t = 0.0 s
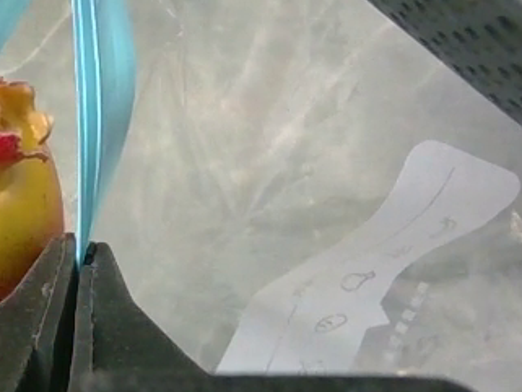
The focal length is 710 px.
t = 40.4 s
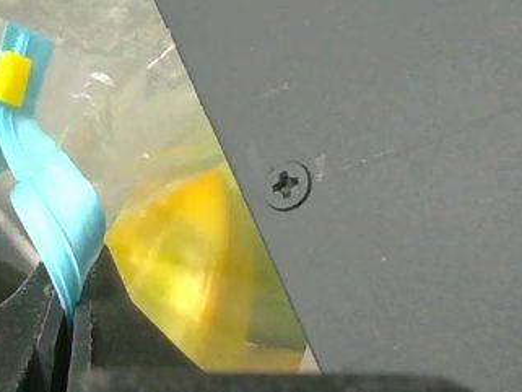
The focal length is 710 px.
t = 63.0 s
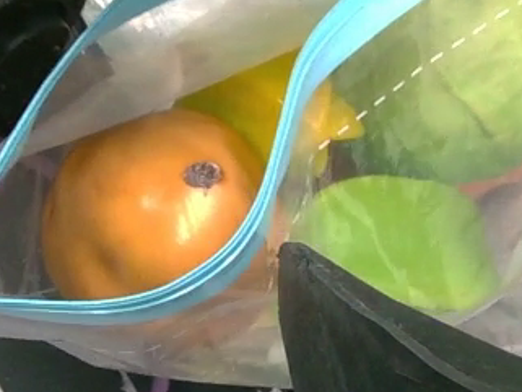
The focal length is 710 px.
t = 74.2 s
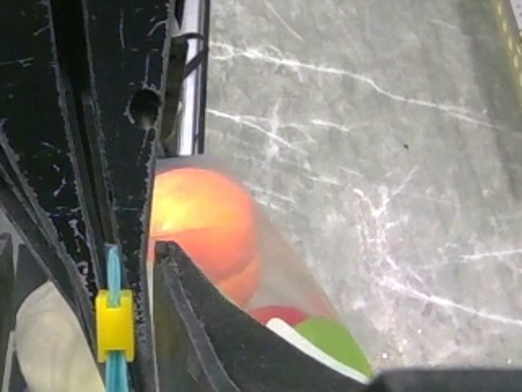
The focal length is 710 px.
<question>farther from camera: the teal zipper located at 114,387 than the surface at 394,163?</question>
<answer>No.</answer>
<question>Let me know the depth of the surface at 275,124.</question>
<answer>Somewhere near 535 mm.</answer>
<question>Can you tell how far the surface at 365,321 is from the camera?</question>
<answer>That's 472 mm.</answer>
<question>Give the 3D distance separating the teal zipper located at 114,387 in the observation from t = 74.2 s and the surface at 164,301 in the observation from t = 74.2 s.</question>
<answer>Roughly 70 mm in a straight line.</answer>
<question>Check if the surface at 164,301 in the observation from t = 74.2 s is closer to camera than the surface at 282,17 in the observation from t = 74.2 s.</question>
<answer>Yes.</answer>
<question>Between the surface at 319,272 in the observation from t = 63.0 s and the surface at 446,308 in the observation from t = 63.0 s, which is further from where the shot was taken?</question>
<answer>Looks like the surface at 446,308 in the observation from t = 63.0 s.</answer>
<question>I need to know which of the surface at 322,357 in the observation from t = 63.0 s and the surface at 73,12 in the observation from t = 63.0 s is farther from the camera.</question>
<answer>The surface at 73,12 in the observation from t = 63.0 s sits farther back.</answer>
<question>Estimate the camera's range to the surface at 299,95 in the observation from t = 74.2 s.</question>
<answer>I'd estimate 543 mm.</answer>
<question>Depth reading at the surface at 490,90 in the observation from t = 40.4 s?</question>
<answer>About 72 mm from the camera.</answer>
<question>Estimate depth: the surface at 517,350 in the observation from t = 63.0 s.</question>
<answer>The surface at 517,350 in the observation from t = 63.0 s sits about 370 mm away.</answer>
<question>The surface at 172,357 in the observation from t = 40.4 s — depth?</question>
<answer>It's 84 mm away.</answer>
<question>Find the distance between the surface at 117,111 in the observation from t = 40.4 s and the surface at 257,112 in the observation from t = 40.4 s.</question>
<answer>My estimate is 378 mm.</answer>
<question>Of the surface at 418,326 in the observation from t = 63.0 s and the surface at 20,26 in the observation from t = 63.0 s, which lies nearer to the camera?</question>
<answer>The surface at 418,326 in the observation from t = 63.0 s is closest.</answer>
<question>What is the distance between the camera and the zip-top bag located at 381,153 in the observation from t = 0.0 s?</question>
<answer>Approximately 334 mm.</answer>
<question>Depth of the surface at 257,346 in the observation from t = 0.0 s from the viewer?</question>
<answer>That's 341 mm.</answer>
